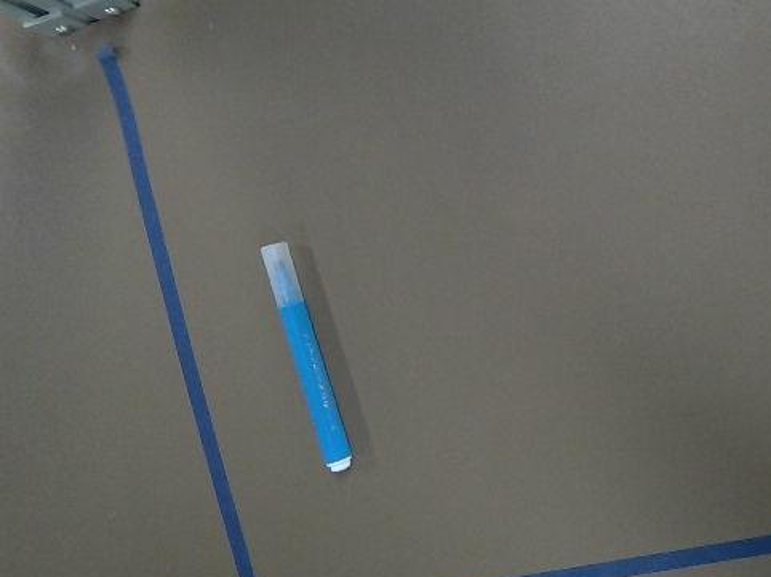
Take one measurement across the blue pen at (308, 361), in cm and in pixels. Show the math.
Actual size ≈ 13.2 cm
Opposite edges: (273, 245), (342, 470)
Apparent size = √((342 - 273)² + (470 - 245)²) = 235 px
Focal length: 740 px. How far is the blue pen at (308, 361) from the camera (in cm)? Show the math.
Depth = focal length · actual size / apparent size = 740 · 13.2 / 235 = 41.6 cm
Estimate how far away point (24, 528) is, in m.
0.468
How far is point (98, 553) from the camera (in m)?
0.459
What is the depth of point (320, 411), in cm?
41.3
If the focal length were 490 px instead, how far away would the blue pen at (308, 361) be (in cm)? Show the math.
Depth = focal length · actual size / apparent size = 490 · 13.2 / 235 = 27.5 cm
